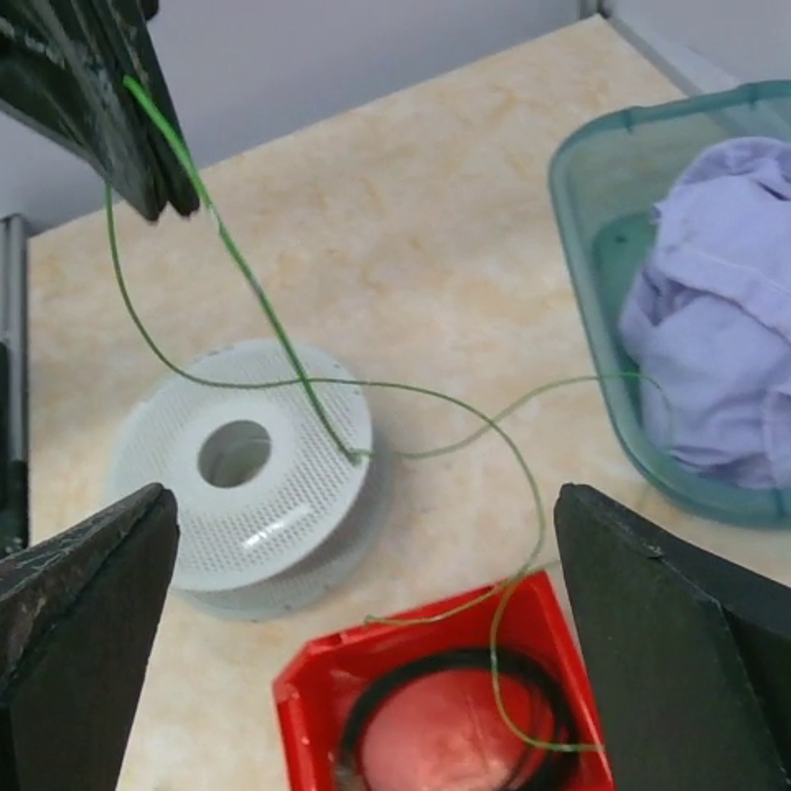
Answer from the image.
1. Give the white spool's coordinates in the camera frame, in meters, with axes x right, y down, z forward.
(-0.073, 0.070, 0.470)
